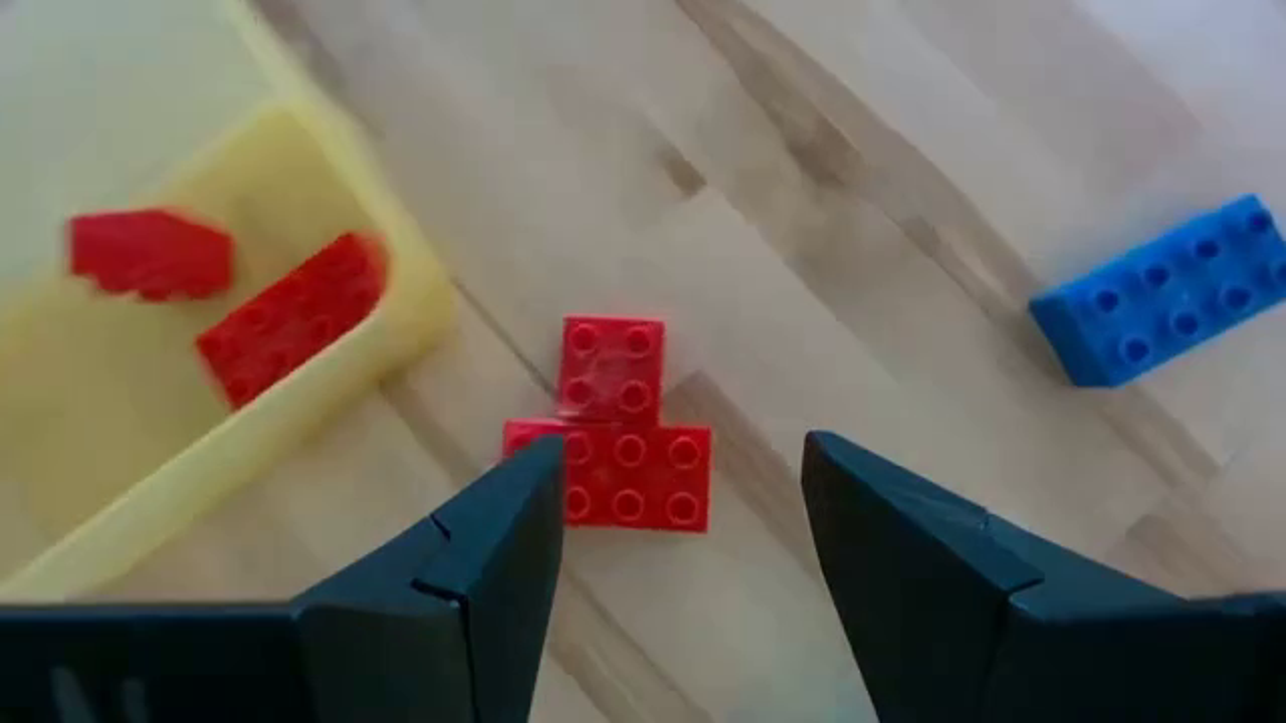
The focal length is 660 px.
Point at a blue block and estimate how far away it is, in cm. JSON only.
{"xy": [1198, 280], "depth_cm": 18.9}
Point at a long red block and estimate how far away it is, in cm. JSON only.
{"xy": [635, 468], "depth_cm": 19.6}
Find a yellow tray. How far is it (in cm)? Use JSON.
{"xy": [127, 442], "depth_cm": 22.6}
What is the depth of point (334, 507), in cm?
22.1
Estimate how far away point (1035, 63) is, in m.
0.217
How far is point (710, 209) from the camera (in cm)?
22.1
